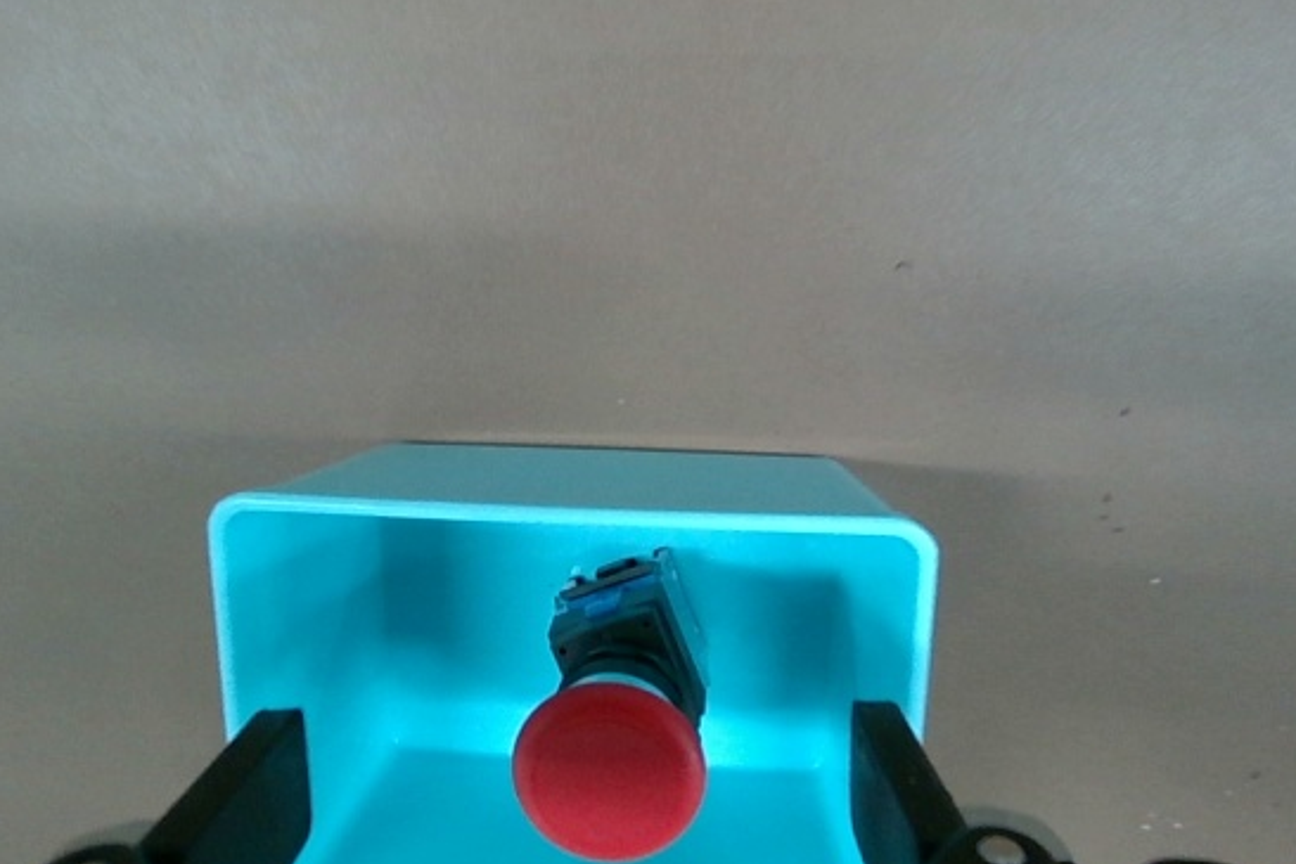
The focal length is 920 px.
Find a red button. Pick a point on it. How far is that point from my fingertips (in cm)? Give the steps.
Where the fingertips would meet: pixel (584, 726), depth ≈ 16.4 cm
Red button: pixel (612, 772), depth ≈ 17.7 cm
Forward = object depth − fingertip depth = 17.7 − 16.4 = 1.3 cm
Right of the fingertips ≈ 0.5 cm
Down from the fingertips ≈ 1.4 cm
Distance = √(forward² + right² + down²) = √(1.3² + 0.5² + 1.4²) = 2.0 cm
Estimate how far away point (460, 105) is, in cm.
23.1
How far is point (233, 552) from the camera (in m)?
0.183
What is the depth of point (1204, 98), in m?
0.218
